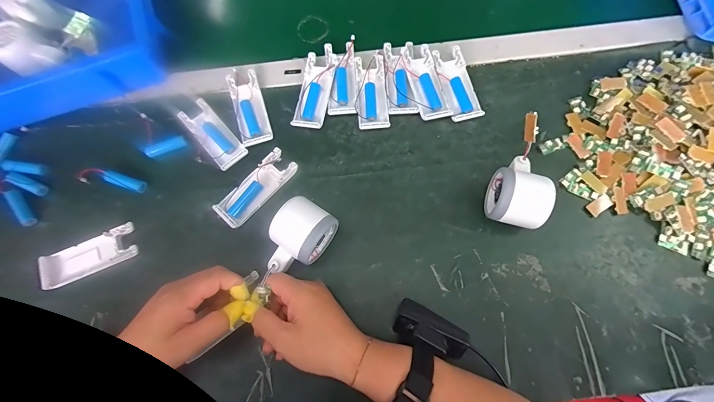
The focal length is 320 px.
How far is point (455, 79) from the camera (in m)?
0.419
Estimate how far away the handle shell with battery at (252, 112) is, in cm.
42.1
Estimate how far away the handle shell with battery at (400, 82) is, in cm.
42.6
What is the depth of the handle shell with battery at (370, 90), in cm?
42.4
